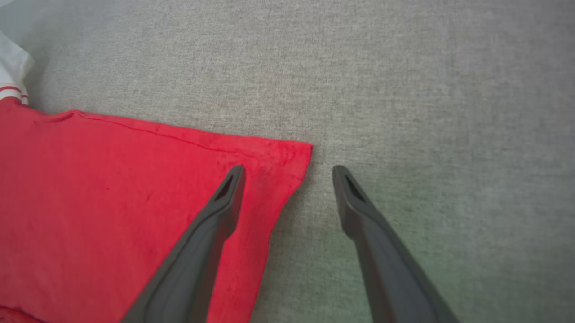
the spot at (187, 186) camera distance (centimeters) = 13.9
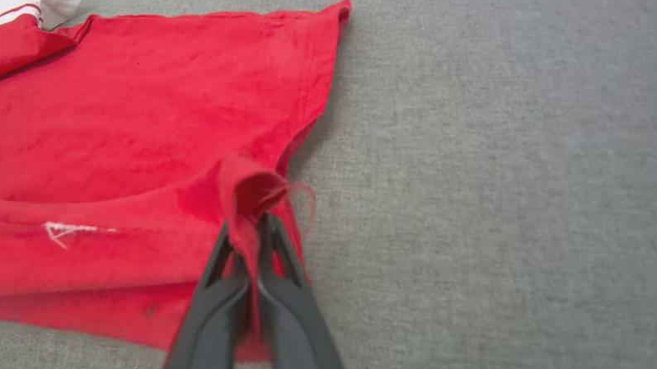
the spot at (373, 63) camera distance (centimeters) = 25.6
